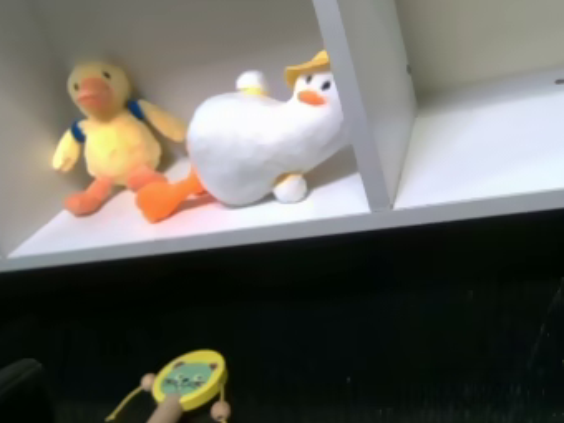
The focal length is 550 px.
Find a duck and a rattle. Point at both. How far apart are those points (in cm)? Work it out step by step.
Duck: at (259, 138), depth ≈ 34.6 cm
Rattle: at (186, 384), depth ≈ 34.4 cm
Offset across the image ≈ 16.3 cm
Depth offset = 34.6 − 34.4 = 0.2 cm
Straight-line distance = √(offset across the image² + depth offset²) = √(16.3² + 0.2²) = 16.3 cm
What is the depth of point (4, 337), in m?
0.504
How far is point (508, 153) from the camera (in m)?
0.337
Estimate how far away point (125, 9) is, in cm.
47.7
